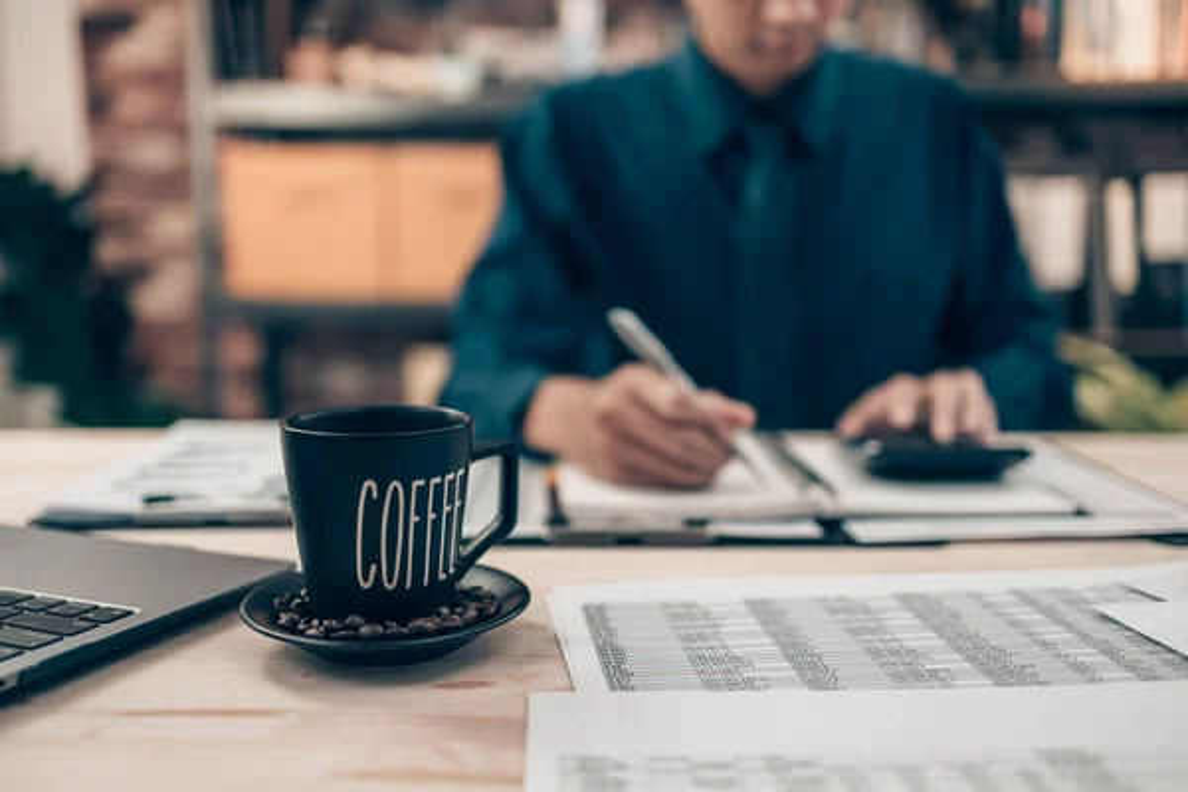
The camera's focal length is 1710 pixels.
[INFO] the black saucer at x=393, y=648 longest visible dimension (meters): 0.135
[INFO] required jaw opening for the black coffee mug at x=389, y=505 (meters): 0.116
